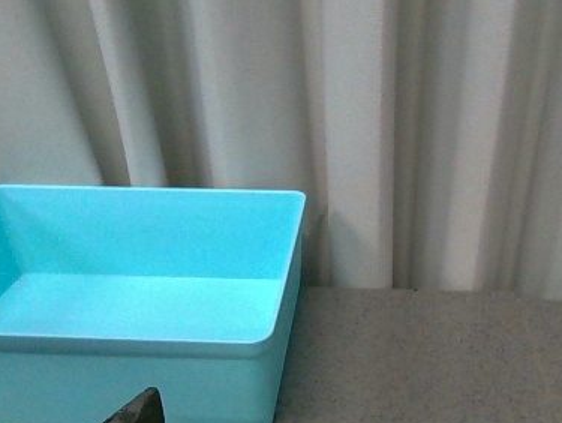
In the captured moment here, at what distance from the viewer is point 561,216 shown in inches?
23.25

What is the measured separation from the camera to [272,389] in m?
0.421

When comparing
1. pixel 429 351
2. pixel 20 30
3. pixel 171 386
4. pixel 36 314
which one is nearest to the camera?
pixel 171 386

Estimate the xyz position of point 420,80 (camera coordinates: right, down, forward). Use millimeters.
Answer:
(130, -121, 555)

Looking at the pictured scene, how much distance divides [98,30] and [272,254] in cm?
25.5

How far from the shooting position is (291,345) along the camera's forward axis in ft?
1.740

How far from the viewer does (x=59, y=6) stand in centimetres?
56.8

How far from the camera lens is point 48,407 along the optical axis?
1.419ft

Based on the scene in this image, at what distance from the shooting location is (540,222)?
60.2 cm

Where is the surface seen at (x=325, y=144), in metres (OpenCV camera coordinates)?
(0.045, -0.063, 0.583)

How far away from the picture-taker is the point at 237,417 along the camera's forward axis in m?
0.416

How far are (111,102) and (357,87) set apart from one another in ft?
0.775

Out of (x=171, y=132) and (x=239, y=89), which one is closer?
(x=239, y=89)

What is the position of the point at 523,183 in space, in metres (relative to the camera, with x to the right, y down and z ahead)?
(0.247, -0.029, 0.588)

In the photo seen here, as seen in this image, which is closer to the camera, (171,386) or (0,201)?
(171,386)

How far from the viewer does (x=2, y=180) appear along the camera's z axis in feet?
2.055

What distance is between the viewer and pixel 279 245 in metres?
0.610

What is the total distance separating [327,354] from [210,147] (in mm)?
232

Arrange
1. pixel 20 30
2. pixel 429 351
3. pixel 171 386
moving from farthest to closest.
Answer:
pixel 20 30 → pixel 429 351 → pixel 171 386

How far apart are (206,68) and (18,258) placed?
29.0 cm

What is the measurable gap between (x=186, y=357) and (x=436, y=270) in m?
0.329

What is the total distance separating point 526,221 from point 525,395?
0.706 ft

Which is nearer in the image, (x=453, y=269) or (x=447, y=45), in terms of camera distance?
(x=447, y=45)
